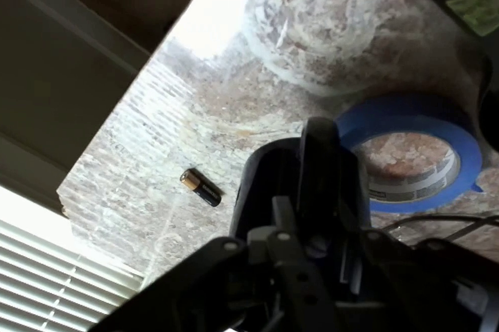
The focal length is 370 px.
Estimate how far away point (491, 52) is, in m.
0.186
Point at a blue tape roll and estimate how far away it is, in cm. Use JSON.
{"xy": [468, 153], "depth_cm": 25.0}
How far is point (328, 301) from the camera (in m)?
0.089
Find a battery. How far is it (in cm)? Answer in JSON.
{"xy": [201, 188], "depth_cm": 37.1}
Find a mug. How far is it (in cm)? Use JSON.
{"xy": [251, 194], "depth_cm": 21.3}
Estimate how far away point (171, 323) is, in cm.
8.8
